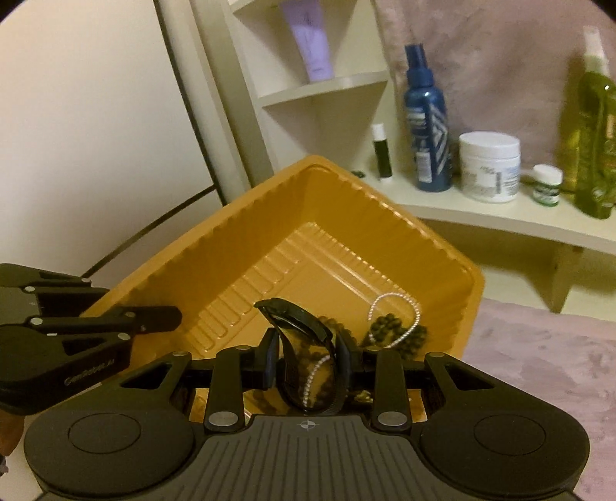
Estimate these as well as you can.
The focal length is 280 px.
how much farther is the orange tray at (292, 192) compared to the watch strap at (296, 320) Answer: 13.2 cm
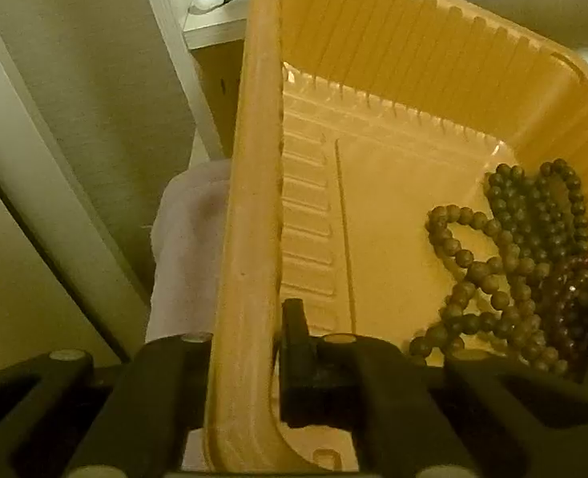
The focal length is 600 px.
how much farther is point (514, 195) compared to the orange plastic tray at (256, 171) Answer: 14.6 cm
